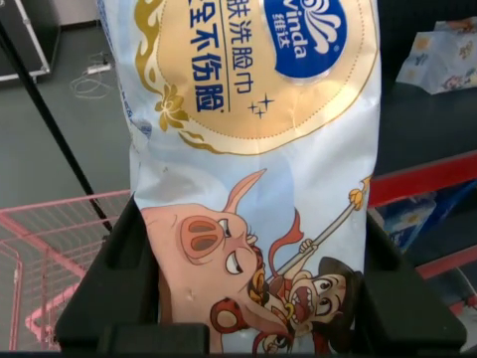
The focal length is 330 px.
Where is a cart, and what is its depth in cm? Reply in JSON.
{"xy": [4, 301], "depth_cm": 131.4}
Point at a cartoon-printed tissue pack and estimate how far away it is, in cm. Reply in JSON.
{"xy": [475, 54], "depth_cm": 54.7}
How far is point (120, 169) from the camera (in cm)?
180.7
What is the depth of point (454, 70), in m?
0.555
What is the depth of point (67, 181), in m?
1.749
